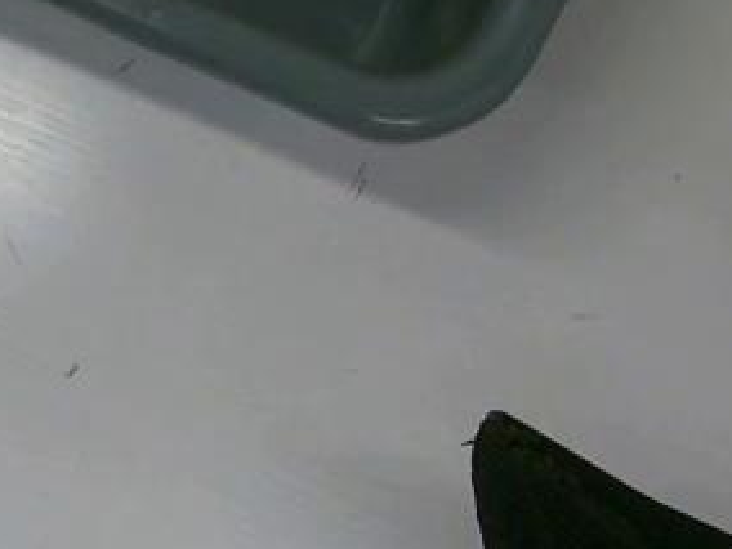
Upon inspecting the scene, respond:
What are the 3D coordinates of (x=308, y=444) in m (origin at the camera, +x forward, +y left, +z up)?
(0.467, 0.027, -0.079)

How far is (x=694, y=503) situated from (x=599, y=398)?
67 millimetres

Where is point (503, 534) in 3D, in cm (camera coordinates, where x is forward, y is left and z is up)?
(13.5, -1.8, -3.4)

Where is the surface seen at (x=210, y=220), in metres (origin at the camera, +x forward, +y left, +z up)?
(0.458, 0.072, 0.025)

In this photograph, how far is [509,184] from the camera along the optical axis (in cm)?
47.8

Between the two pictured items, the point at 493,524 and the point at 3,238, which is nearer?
the point at 493,524

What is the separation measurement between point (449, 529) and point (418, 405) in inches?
2.35

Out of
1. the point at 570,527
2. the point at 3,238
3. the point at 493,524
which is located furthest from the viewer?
the point at 3,238

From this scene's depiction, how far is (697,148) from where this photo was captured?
49.0 cm

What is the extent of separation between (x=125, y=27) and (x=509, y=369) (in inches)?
9.78

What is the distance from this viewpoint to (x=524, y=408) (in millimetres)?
481

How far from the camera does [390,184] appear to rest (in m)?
0.470

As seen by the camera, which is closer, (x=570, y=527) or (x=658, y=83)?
(x=570, y=527)

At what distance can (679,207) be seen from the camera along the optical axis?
0.489 metres

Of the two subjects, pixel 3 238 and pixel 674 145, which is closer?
pixel 3 238

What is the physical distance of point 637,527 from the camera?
10.3cm

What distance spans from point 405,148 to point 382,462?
14.5 centimetres

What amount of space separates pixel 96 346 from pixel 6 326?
0.140 ft

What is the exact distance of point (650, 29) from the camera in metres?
0.486

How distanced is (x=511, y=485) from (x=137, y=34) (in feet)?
0.757

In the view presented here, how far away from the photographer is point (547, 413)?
483mm

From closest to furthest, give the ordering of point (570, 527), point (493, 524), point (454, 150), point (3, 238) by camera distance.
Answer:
point (570, 527), point (493, 524), point (3, 238), point (454, 150)

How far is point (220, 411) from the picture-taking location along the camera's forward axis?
1.512 feet
